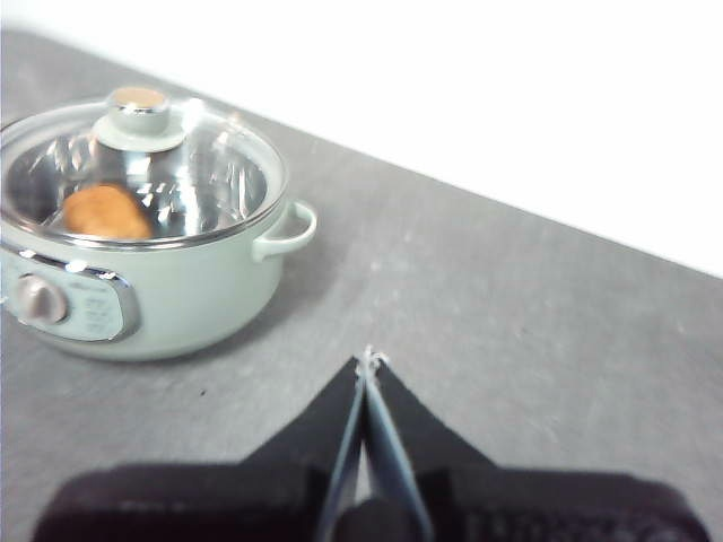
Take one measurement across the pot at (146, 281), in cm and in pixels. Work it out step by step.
True size: about 21.3 cm
Opposite edges: (158, 92), (158, 359)
Apparent size = 359 - 92 = 267 px
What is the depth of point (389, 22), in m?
0.70
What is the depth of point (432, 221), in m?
0.70
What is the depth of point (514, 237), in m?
0.71
